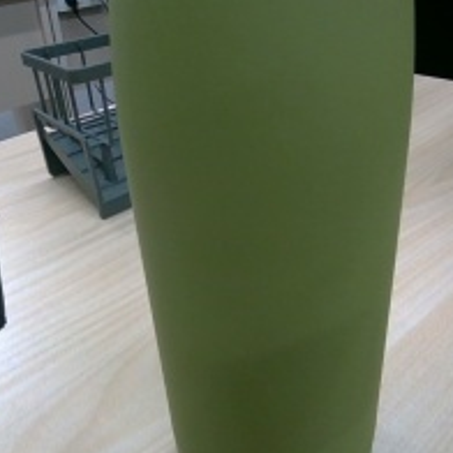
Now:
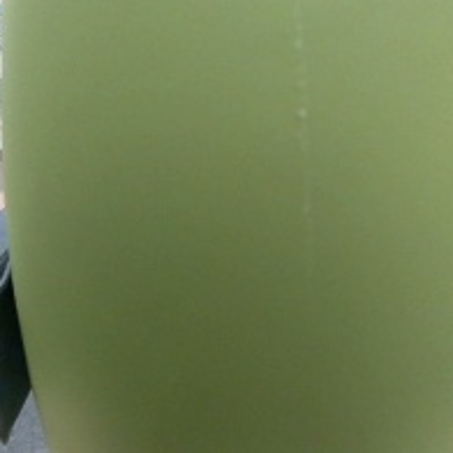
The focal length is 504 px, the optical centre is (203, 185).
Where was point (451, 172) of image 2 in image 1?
out of view
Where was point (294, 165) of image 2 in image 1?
out of view
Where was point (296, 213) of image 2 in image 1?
out of view
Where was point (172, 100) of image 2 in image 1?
out of view
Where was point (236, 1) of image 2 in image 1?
out of view
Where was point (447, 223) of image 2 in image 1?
out of view
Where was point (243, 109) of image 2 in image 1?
out of view
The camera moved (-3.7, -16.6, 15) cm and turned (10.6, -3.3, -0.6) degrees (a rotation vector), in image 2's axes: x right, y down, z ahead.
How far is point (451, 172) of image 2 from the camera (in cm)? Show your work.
Match in image 1: out of view, so can't triangulate
Estimated depth ≈ 5.5 cm
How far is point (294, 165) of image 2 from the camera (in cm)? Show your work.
Match in image 1: out of view, so can't triangulate
Estimated depth ≈ 5.2 cm
